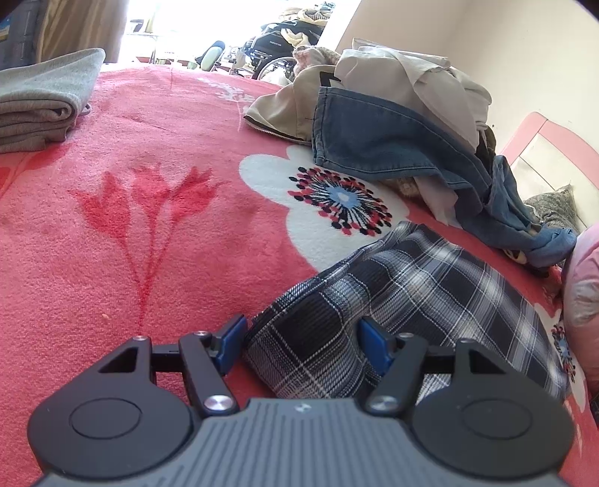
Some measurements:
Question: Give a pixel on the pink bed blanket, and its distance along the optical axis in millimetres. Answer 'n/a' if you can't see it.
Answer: (149, 225), 176 mm

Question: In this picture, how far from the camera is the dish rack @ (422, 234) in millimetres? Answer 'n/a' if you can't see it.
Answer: n/a

